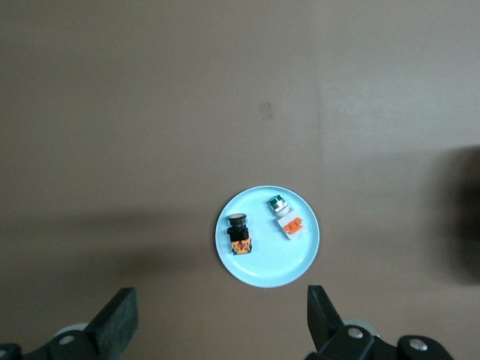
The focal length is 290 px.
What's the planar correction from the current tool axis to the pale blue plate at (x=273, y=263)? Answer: 6.5 centimetres right; 11.7 centimetres down
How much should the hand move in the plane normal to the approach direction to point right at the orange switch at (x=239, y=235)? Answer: 0.4 centimetres right; 5.7 centimetres down
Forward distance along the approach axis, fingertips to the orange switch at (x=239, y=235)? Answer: 33.4 centimetres
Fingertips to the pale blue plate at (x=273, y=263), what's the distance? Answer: 38.3 centimetres
